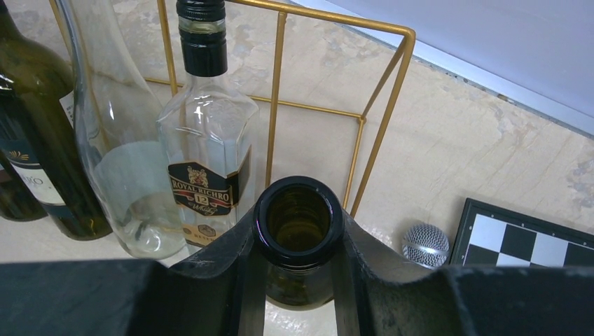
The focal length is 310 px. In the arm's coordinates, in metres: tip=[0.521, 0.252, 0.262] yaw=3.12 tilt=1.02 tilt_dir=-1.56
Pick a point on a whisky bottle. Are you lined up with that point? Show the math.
Whisky bottle: pixel (206, 176)
Going straight down, the gripper lands at: (298, 226)
Error right in the image ≈ -0.078 m
Error up in the image ≈ 0.041 m
Image right, in the arm's axes = (cos(yaw), sin(yaw)) = (cos(3.12), sin(3.12)) = (-1.000, 0.022)
Image up, in the arm's axes = (-sin(yaw), cos(yaw)) = (-0.022, -1.000)
Move = error right × image right + error up × image up = -0.078 × (-1.000, 0.022) + 0.041 × (-0.022, -1.000) = (0.077, -0.043) m
Target = tip + move = (0.521, 0.252) + (0.077, -0.043) = (0.598, 0.209) m
Distance to move = √(0.077² + (-0.043)²) = 0.088 m
Lined up (within 0.02 m)? 0.088 ≥ 0.02, so no
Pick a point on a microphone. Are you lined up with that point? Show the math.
Microphone: pixel (425, 245)
Going straight down, the gripper lands at: (298, 226)
Error right in the image ≈ 0.126 m
Error up in the image ≈ -0.014 m
Image right, in the arm's axes = (cos(yaw), sin(yaw)) = (cos(3.12), sin(3.12)) = (-1.000, 0.022)
Image up, in the arm's axes = (-sin(yaw), cos(yaw)) = (-0.022, -1.000)
Move = error right × image right + error up × image up = 0.126 × (-1.000, 0.022) + (-0.014) × (-0.022, -1.000) = (-0.126, 0.017) m
Target = tip + move = (0.521, 0.252) + (-0.126, 0.017) = (0.395, 0.269) m
Distance to move = √((-0.126)² + 0.017²) = 0.127 m
Lined up (within 0.02 m)? 0.127 ≥ 0.02, so no
